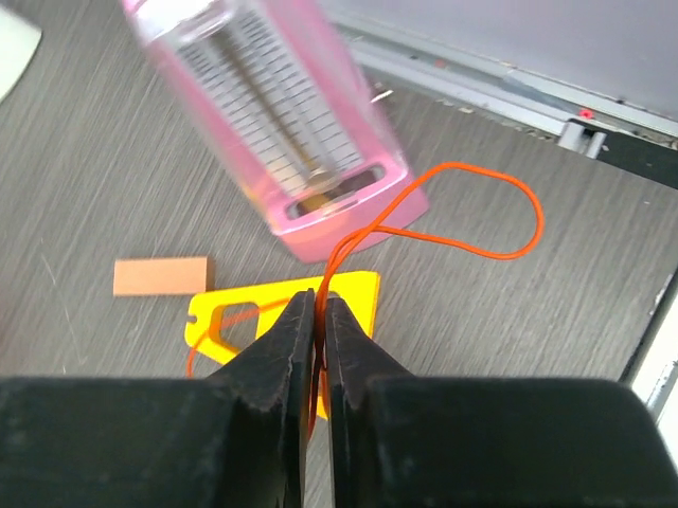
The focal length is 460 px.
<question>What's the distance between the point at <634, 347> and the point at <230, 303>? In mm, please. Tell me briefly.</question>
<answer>I'd say 242 mm.</answer>
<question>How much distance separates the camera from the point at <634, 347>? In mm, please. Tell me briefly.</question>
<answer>Approximately 258 mm.</answer>
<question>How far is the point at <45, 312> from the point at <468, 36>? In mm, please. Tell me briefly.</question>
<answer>Looks like 379 mm.</answer>
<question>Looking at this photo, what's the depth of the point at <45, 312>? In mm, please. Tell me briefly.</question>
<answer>About 353 mm.</answer>
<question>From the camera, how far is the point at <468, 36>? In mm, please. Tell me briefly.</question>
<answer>The depth is 317 mm.</answer>
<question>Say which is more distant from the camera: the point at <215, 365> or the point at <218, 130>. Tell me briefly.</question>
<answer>The point at <215, 365> is the more distant one.</answer>
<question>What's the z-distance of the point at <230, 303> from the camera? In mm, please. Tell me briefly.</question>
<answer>303 mm, roughly.</answer>
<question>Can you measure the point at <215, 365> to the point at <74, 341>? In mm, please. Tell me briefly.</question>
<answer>I get 121 mm.</answer>
